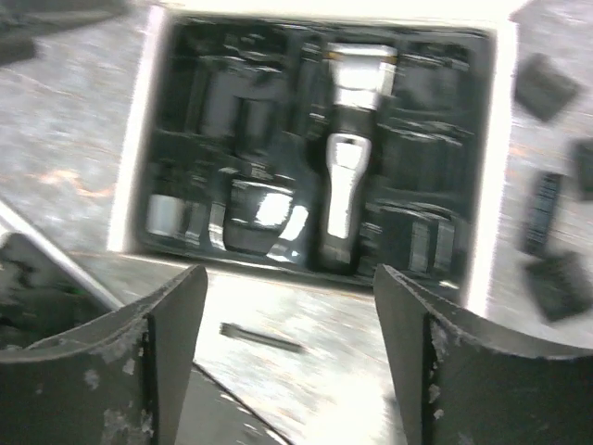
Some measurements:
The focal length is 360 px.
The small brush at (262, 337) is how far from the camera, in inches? ~13 in
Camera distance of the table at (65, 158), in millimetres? ~369 mm
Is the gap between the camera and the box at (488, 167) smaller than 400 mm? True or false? true
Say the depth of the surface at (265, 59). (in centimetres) ~30 cm
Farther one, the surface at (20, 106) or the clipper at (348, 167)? the surface at (20, 106)
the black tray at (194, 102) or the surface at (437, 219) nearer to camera the surface at (437, 219)
